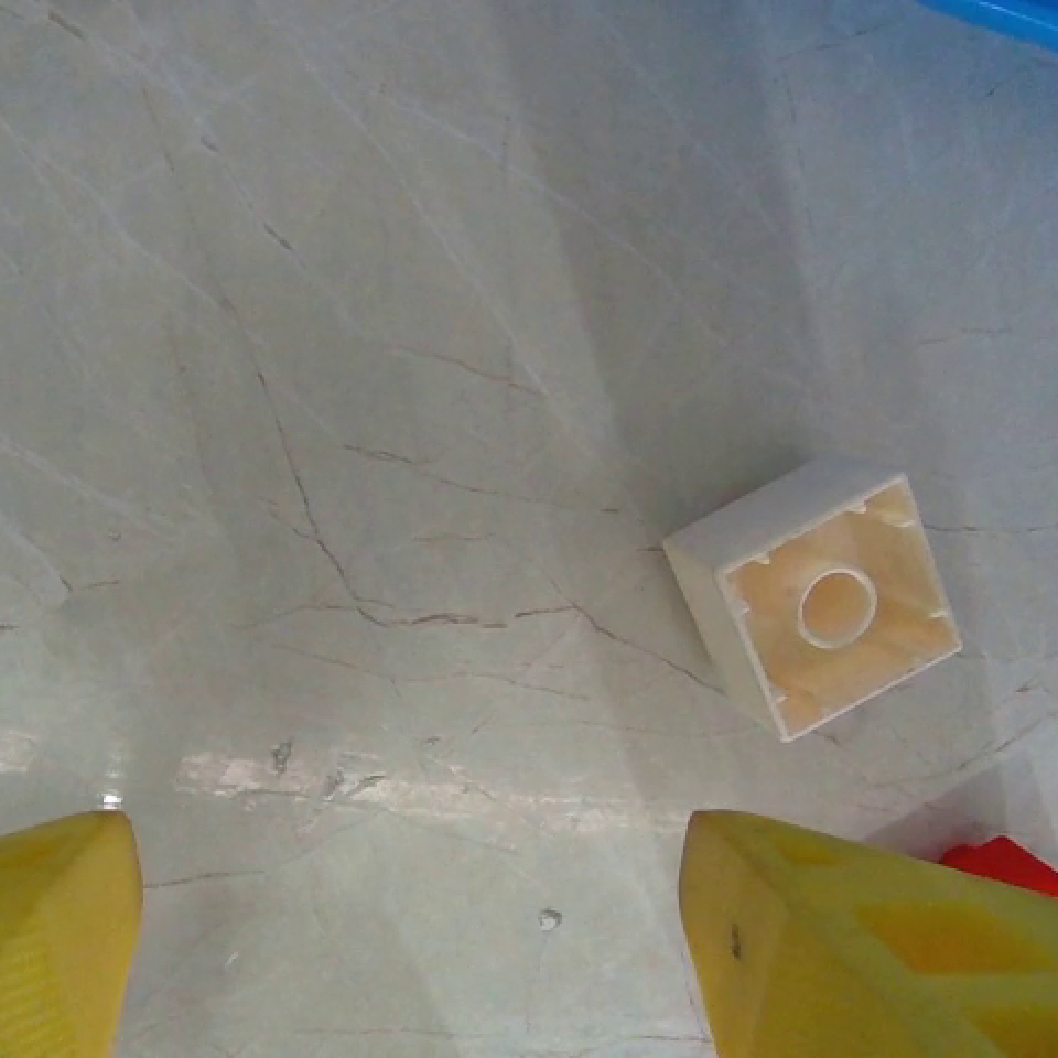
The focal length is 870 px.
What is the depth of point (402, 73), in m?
0.124
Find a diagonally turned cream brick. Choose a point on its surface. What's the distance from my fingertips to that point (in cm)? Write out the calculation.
Where the fingertips would meet: at (408, 859), depth ≈ 9.3 cm
Diagonally turned cream brick: at (807, 583), depth ≈ 12.8 cm
Ahead = object depth - fingertip depth = 12.8 - 9.3 = 3.5 cm
Right of the fingertips ≈ 6.0 cm
Down from the fingertips ≈ -2.8 cm
Distance = sqrt(ahead^2 + right^2 + down^2) = sqrt(3.5^2 + 6.0^2 + (-2.8)^2) = 7.5 cm
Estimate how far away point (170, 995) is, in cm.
15.3
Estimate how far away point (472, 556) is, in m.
0.142
